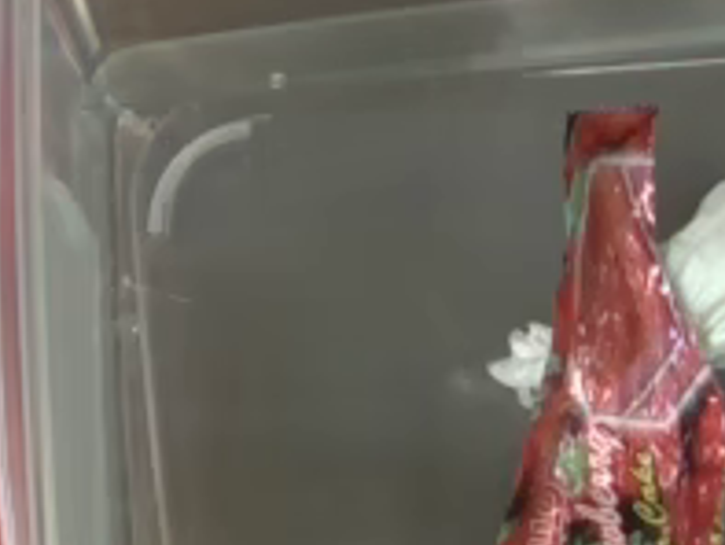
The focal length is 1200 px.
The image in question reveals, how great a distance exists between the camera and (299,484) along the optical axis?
0.299 meters

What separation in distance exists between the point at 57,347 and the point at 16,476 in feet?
0.100

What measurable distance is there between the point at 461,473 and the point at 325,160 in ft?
0.289

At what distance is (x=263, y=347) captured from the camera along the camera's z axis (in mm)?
307

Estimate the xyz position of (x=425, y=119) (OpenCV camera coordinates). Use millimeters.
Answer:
(15, -39, 326)

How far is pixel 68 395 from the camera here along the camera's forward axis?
0.221 metres

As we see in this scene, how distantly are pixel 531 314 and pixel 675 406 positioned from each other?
0.051m

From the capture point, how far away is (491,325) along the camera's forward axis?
0.314 meters

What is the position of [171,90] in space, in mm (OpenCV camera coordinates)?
(-51, -47, 317)

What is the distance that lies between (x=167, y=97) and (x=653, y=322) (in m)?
0.134

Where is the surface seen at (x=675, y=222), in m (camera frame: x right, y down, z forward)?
(0.077, -0.011, 0.324)

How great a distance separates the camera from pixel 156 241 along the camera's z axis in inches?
12.20

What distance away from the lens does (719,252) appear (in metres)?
0.288

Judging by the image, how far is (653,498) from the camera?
277mm

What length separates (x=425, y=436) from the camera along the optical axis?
0.306 metres

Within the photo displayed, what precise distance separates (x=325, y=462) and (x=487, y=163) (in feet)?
0.290

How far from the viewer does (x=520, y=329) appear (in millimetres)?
309
